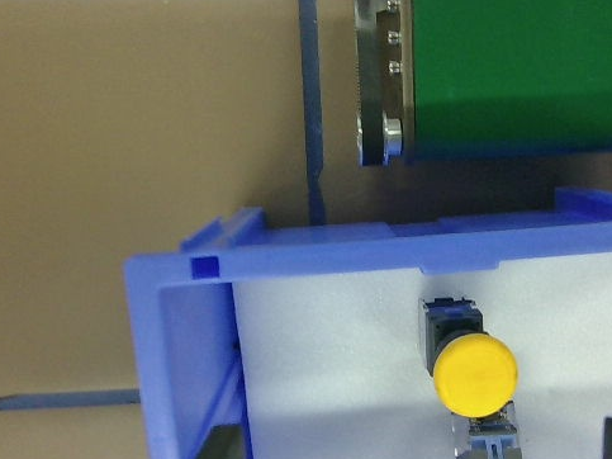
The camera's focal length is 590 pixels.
- width of the yellow button: 4 cm
- the yellow button depth from viewpoint: 27 cm
